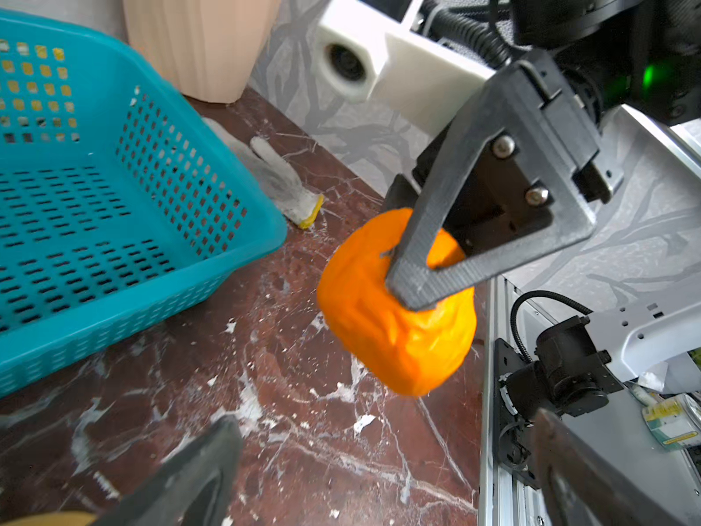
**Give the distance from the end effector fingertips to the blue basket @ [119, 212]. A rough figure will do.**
Something like 33 cm.

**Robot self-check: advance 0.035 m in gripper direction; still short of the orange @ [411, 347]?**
No

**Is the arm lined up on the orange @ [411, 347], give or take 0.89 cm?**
No

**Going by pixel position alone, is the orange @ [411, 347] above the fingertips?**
Yes.

